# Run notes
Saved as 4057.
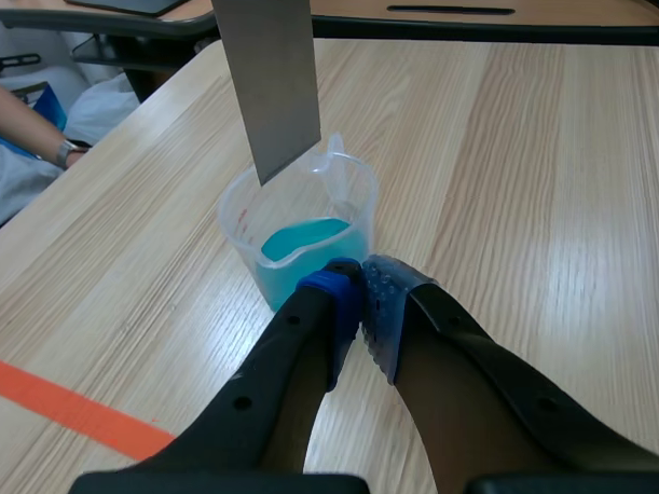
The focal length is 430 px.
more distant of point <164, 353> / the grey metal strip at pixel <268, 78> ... point <164, 353>
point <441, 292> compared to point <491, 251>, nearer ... point <441, 292>
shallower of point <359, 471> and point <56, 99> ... point <359, 471>
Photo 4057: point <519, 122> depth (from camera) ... 40.6 cm
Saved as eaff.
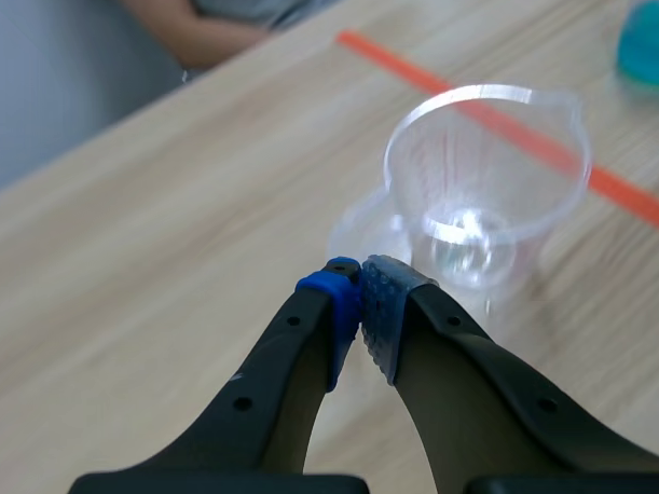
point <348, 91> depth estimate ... 39.9 cm
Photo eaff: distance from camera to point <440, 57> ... 40.2 cm
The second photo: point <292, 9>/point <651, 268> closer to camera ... point <651, 268>
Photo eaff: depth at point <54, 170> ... 42.1 cm
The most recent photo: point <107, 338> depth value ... 29.0 cm
